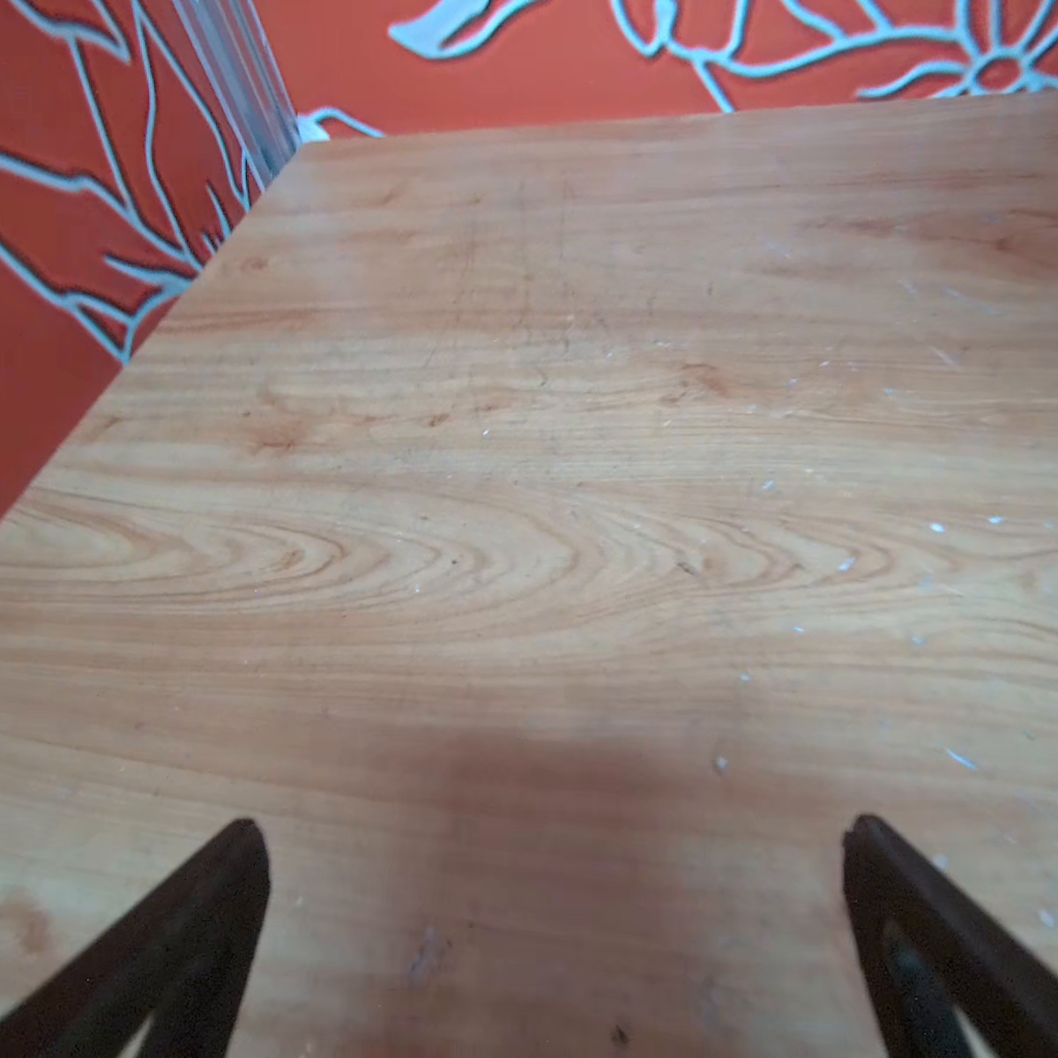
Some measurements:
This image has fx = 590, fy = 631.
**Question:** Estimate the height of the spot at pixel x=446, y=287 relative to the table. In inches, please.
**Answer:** 0.0 inches

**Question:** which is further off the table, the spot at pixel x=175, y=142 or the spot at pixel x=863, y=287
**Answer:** The spot at pixel x=175, y=142

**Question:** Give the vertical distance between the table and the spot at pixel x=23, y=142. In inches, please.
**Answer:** 2.9 inches

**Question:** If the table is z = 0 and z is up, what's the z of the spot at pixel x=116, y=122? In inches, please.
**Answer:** 2.3 inches

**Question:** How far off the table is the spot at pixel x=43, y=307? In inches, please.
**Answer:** 0.7 inches

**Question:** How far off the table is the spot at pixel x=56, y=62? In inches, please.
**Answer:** 3.6 inches

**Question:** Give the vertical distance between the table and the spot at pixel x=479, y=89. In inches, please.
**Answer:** 0.6 inches

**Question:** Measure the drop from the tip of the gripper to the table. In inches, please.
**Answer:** 2.6 inches

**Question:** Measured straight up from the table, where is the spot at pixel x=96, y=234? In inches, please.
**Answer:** 1.0 inches

